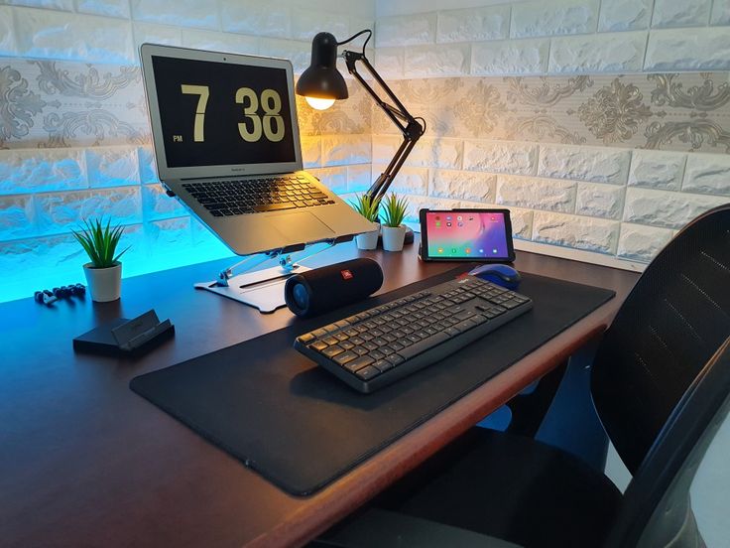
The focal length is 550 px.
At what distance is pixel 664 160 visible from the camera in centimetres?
126

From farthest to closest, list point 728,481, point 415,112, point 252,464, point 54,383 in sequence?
point 415,112, point 728,481, point 54,383, point 252,464

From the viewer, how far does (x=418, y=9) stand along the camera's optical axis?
162cm

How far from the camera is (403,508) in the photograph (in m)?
0.88

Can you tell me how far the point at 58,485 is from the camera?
524 millimetres

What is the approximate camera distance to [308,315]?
0.95 meters

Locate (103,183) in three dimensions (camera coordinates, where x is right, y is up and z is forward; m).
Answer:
(-0.59, 0.20, 1.24)

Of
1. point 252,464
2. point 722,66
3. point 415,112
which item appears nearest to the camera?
point 252,464

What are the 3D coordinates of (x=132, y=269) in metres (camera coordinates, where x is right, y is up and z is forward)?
(-0.56, 0.01, 1.34)

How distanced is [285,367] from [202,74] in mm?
714

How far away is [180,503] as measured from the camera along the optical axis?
50 cm

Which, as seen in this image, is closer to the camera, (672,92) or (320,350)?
(320,350)

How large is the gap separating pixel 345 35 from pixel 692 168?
1.01m

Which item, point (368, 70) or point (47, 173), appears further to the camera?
point (368, 70)

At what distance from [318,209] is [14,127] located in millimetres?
625

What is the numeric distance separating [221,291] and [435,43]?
985 mm

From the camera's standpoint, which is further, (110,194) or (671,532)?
(110,194)

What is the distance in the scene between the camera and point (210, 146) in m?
1.19

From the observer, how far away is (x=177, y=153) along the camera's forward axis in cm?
113

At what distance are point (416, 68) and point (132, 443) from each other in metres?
1.39

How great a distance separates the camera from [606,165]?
135 cm

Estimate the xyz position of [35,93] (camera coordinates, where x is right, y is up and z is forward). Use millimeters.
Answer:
(-655, 358, 1101)

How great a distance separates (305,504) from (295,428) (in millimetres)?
123
